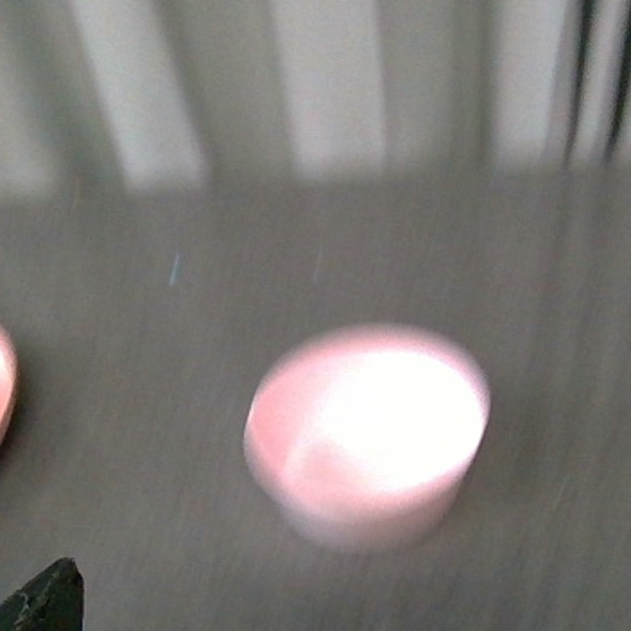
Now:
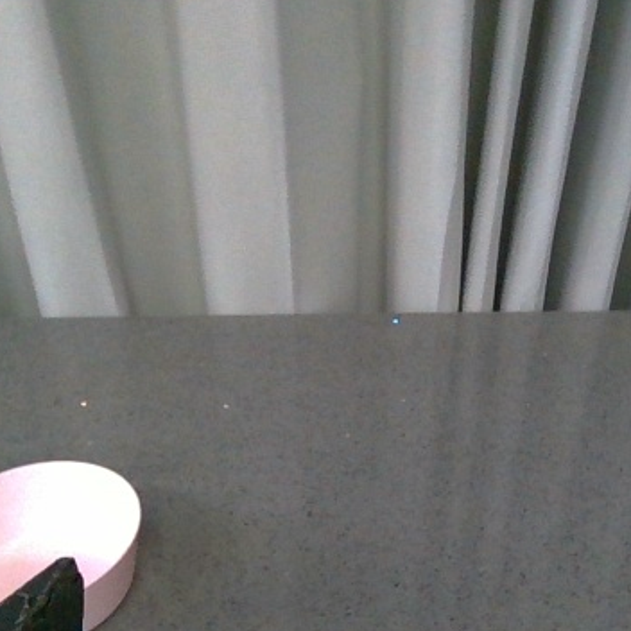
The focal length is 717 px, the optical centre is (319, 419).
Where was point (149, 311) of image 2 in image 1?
[235, 174]
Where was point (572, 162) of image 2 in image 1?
out of view
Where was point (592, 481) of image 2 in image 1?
out of view
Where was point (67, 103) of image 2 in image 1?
out of view
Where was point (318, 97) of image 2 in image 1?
out of view
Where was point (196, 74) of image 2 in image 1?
out of view
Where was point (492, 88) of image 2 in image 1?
out of view
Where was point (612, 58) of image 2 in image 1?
out of view
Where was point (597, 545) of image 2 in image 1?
out of view
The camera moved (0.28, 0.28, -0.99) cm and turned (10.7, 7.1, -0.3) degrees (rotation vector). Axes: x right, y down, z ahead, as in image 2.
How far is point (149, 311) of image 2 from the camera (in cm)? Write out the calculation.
Match in image 1: (235, 174)
Lens distortion: small
Corrected for the turn = (235, 174) rotated by (-10.7, -7.1, 0.3) degrees = (150, 312)
Disparity in x = 150 - 149 = 1 px, too small to triangulate
Depth ≈ 75.2 cm
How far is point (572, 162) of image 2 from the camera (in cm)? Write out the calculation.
Match in image 1: out of view, so can't triangulate
Depth ≈ 64.4 cm
